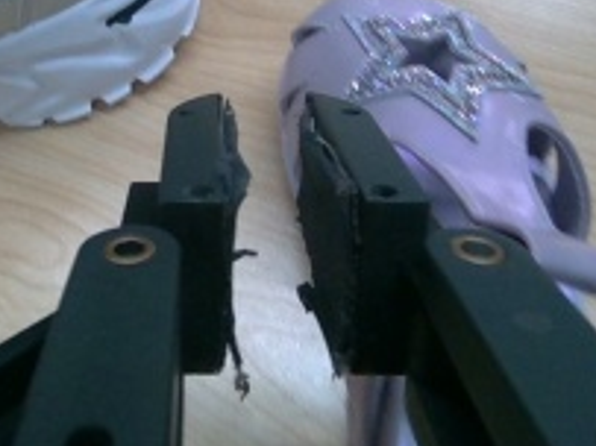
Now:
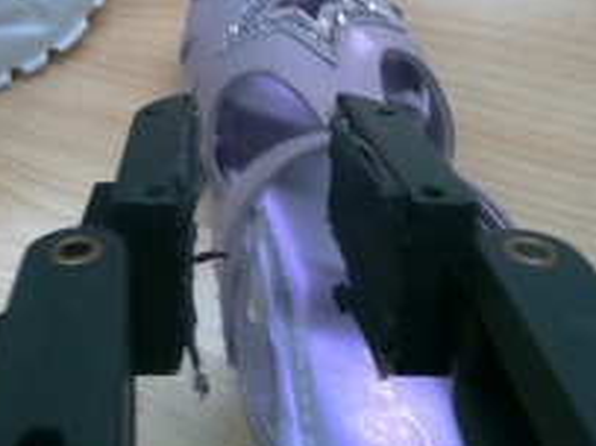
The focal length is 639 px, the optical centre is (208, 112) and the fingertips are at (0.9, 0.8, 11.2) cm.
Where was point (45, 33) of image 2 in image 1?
[131, 64]
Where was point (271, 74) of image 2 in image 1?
[402, 145]
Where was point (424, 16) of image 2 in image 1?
[540, 68]
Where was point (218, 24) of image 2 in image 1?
[332, 76]
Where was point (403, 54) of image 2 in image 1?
[542, 126]
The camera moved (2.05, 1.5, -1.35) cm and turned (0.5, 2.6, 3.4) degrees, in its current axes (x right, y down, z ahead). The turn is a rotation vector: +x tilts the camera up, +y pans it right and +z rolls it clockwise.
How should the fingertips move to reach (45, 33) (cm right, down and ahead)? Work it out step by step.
Same point in image 1: (131, 64)
Lens distortion: small
Corrected for the turn = (131, 64) rotated by (-0.5, -2.6, -3.4) degrees = (99, 75)
Disparity in x = 99 - 45 = 54 px
Pixels from centre = 99 - 208 = -109 px
Depth = (focal length × move right - pixels from centre × move ahead) / disparity = (639 × 2.05 - (-109) × (-1.35)) / 54 = (1309.95 - 147.15) / 54 = 1162.8 / 54 = 21.5 cm
Right of the camera = (x - centre x) × depth / focal length = (45 - 208) × 21.5 / 639 = -5.5 cm
Down from the camera = (y - centre y) × depth / focal length = (33 - 112) × 21.5 / 639 = -2.7 cm
From the fingertips = (right, down, depth) - fingertips = (-5.5, -2.7, 21.5) - (0.9, 0.8, 11.2) = (-6.4, -3.5, 10.3) cm
If I closed now, would that point be between the fingertips? no
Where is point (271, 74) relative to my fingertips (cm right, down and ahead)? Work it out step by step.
Same point in image 1: (402, 145)
Lens distortion: small
Corrected for the turn = (402, 145) rotated by (-0.5, -2.6, -3.4) degrees = (373, 140)
Disparity in x = 373 - 271 = 102 px
Pixels from centre = 373 - 208 = 165 px
Depth = (focal length × move right - pixels from centre × move ahead) / disparity = (639 × 2.05 - 165 × (-1.35)) / 102 = (1309.95 - (-222.75)) / 102 = 1532.7 / 102 = 15.0 cm
Right of the camera = (x - centre x) × depth / focal length = (271 - 208) × 15.0 / 639 = 1.5 cm
Down from the camera = (y - centre y) × depth / focal length = (74 - 112) × 15.0 / 639 = -0.9 cm
From the fingertips = (right, down, depth) - fingertips = (1.5, -0.9, 15.0) - (0.9, 0.8, 11.2) = (0.6, -1.7, 3.8) cm
If I closed now, would that point be between the fingertips? no
